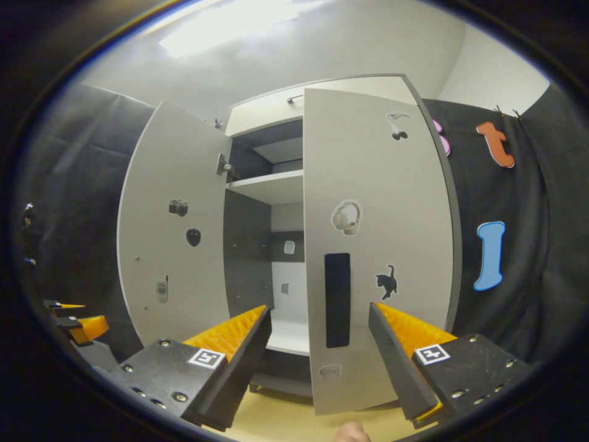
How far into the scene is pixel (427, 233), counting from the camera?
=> Looks like 0.268 meters.
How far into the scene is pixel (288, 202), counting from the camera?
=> Looks like 0.714 meters.
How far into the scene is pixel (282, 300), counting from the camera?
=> Looks like 0.706 meters.
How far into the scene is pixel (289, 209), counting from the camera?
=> Looks like 0.729 meters.
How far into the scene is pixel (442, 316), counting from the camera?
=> Looks like 0.247 meters.
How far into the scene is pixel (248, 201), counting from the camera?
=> Looks like 0.600 meters.
